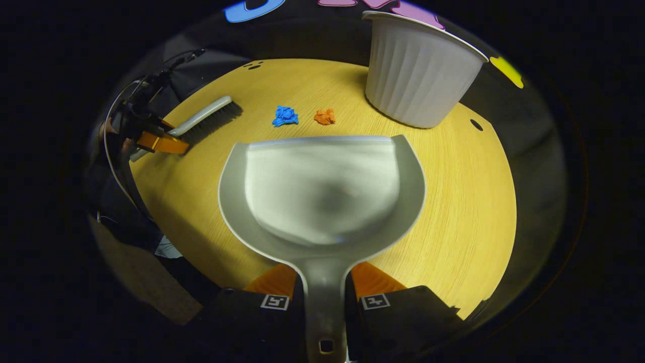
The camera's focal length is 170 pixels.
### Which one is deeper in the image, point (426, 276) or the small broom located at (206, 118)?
the small broom located at (206, 118)

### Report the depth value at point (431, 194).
approx. 19.1 centimetres

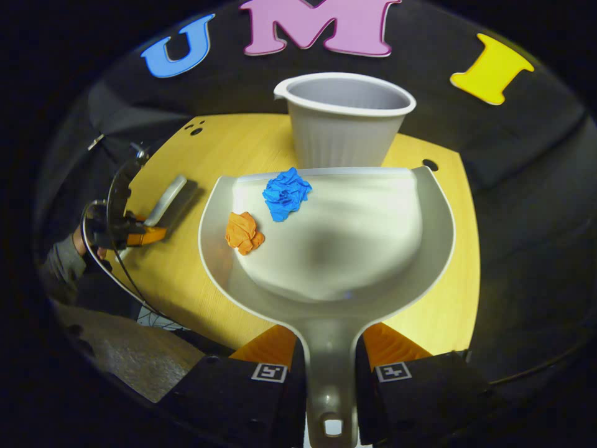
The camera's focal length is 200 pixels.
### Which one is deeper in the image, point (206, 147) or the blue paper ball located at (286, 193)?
point (206, 147)

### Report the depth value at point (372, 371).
approx. 6.0 centimetres

